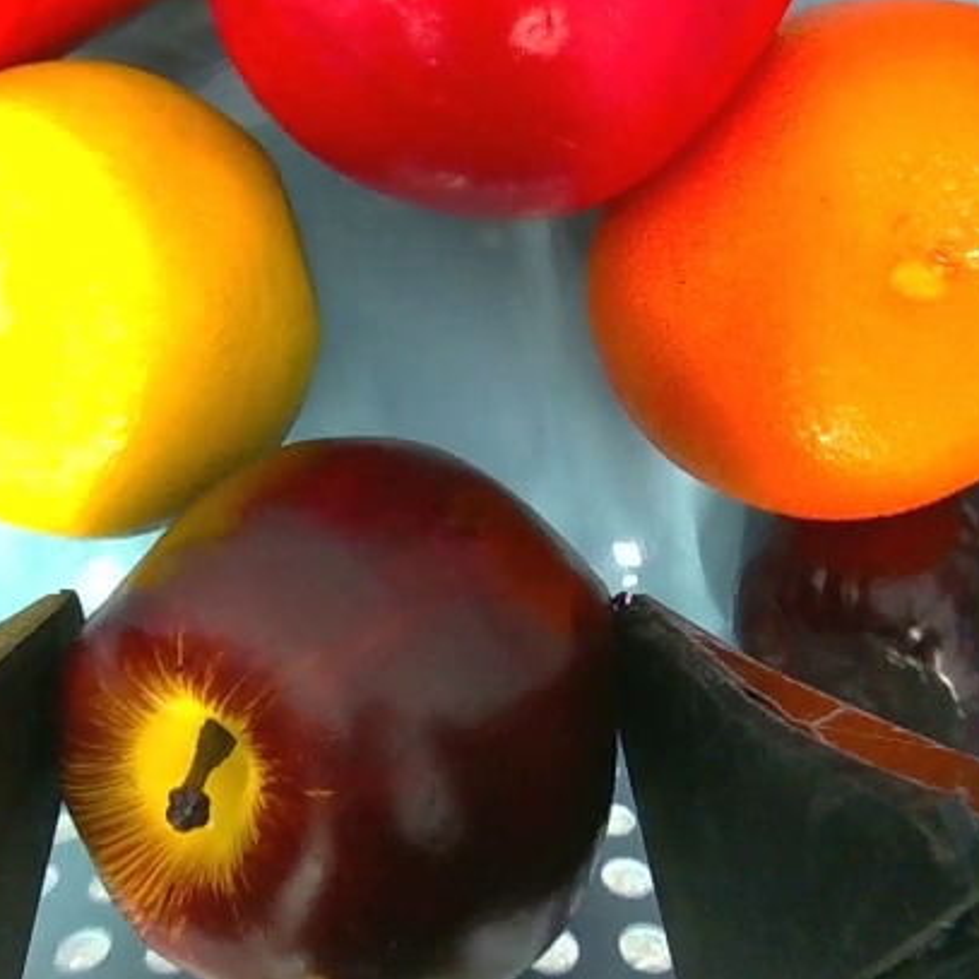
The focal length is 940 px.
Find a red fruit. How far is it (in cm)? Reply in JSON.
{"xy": [503, 42], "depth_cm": 10.9}
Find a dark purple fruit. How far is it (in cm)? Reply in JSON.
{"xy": [359, 739], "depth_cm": 10.1}
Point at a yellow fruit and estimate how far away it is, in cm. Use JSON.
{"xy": [82, 294], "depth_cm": 13.0}
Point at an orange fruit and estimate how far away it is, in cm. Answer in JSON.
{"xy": [852, 258], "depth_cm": 12.6}
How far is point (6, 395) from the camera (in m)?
0.136
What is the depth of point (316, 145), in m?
0.129
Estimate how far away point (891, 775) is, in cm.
7.8
